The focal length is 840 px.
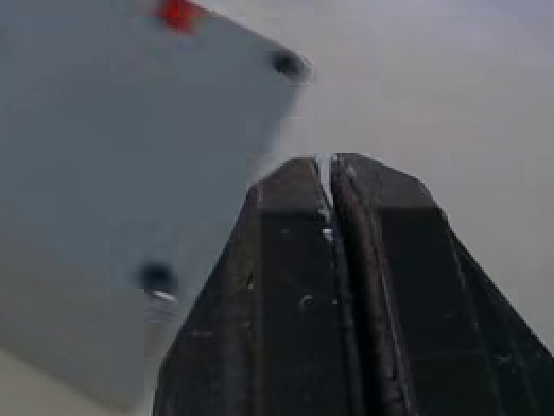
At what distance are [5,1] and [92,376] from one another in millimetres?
84

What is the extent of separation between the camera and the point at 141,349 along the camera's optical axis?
16.4 centimetres

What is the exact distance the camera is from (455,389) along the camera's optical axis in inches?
2.52

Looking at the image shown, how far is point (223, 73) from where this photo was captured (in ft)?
0.594

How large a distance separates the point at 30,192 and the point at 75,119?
0.019 m

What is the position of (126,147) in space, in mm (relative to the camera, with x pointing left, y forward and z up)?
(30, 164, 12)

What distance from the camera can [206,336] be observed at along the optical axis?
0.232 feet

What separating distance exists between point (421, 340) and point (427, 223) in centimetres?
1.4

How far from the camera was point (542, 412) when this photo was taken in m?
0.065

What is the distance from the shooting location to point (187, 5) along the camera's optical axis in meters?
0.190

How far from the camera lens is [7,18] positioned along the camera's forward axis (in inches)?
6.85

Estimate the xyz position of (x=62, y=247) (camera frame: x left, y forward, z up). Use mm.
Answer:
(38, 149, -7)

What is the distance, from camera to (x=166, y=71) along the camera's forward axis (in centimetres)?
17.7

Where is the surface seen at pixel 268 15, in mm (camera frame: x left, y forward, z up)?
(3, 274, 64)

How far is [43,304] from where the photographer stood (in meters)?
0.164
